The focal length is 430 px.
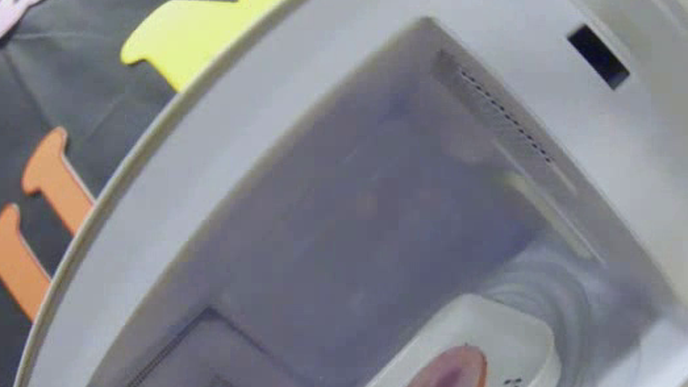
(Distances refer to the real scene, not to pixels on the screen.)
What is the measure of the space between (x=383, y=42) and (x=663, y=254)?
11.8 centimetres

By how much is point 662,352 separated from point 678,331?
0.013 m

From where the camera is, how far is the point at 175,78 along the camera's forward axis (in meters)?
0.522

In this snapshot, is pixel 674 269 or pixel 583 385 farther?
pixel 583 385

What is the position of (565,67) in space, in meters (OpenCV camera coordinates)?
(0.059, -0.042, 0.101)

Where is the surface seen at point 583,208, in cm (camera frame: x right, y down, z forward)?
(8.8, 0.5, 13.8)

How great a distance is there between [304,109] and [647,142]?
0.100 m

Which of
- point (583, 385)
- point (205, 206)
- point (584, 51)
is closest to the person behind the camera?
point (584, 51)

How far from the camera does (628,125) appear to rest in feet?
0.329

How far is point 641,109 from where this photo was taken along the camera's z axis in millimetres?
98

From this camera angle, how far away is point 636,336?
0.154m

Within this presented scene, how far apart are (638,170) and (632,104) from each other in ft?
0.075

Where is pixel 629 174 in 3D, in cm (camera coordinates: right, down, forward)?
(8.4, -0.9, 10.5)

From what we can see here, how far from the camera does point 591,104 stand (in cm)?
10.2

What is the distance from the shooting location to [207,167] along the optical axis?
0.388ft

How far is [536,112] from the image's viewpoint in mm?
106

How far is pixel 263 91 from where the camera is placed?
4.43 inches

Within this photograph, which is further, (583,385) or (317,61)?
(583,385)

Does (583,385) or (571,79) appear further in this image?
(583,385)

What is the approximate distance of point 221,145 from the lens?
0.382ft

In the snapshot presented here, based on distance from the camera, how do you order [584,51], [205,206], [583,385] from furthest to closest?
[583,385]
[205,206]
[584,51]

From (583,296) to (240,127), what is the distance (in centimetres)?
21.4
